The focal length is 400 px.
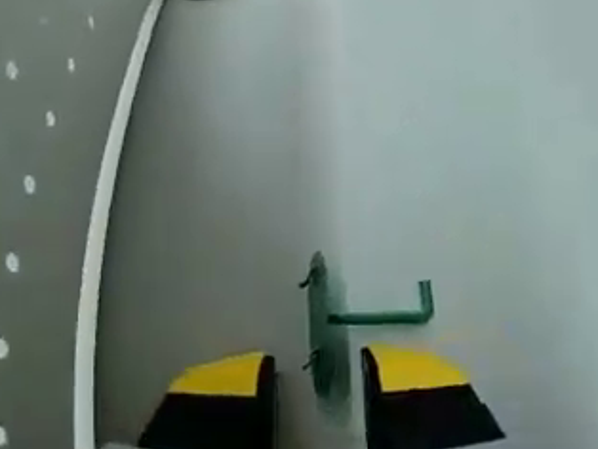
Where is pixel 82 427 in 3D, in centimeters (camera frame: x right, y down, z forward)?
(-7.8, 7.7, 11.8)

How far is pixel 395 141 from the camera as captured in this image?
0.16 m

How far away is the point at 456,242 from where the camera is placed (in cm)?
14.2

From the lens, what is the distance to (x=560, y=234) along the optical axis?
138mm

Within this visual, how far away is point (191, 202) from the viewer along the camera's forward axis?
0.16m

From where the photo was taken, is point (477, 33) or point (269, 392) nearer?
point (269, 392)

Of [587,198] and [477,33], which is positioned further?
[477,33]

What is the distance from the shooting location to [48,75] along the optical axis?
0.373ft

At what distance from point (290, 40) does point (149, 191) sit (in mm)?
103

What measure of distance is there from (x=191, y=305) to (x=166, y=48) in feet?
0.45

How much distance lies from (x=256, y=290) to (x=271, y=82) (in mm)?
96

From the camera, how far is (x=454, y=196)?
0.488 feet

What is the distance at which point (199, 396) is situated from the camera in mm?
89

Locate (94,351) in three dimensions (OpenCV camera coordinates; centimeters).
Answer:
(-7.7, 5.0, 13.4)

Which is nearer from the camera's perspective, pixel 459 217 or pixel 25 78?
pixel 25 78

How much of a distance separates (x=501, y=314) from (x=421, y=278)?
0.03 meters

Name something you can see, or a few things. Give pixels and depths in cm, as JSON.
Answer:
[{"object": "small green hook", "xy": [341, 318], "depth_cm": 13.2}, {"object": "white table", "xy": [459, 82], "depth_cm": 17.1}]

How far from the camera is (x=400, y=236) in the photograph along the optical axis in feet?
0.47
